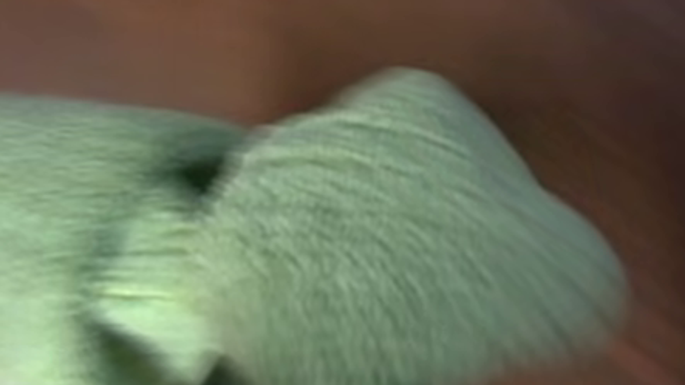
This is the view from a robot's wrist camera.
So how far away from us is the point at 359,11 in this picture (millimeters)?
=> 342 mm
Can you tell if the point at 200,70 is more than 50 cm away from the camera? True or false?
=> false
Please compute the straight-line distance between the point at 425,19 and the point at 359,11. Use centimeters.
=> 4.6 cm
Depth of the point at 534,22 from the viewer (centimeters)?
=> 35.6 cm
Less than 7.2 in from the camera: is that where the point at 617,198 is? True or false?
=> false
